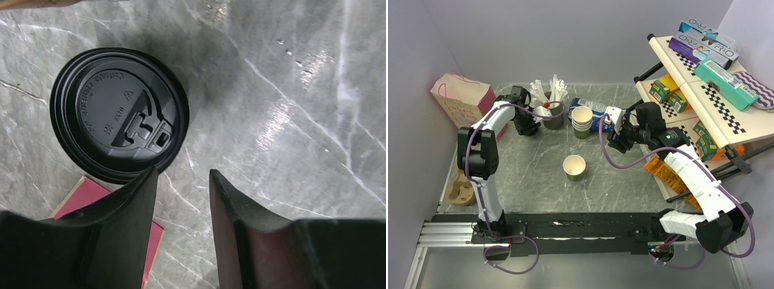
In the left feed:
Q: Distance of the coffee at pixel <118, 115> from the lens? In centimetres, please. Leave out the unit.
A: 16.8
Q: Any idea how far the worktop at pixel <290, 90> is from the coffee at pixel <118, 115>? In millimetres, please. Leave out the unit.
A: 125
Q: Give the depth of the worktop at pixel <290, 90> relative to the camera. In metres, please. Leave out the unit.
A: 0.169
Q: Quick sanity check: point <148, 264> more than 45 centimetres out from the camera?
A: nope
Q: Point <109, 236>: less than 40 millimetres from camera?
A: nope
